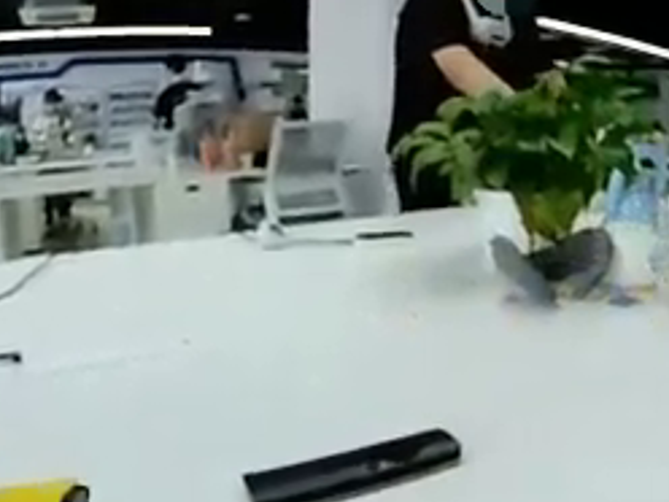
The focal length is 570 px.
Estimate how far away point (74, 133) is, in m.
4.531
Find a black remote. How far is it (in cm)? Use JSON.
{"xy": [333, 476], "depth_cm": 33.8}
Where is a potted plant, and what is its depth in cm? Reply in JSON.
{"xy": [540, 144], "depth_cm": 76.7}
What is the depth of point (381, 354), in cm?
57.5
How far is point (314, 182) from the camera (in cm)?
285.4
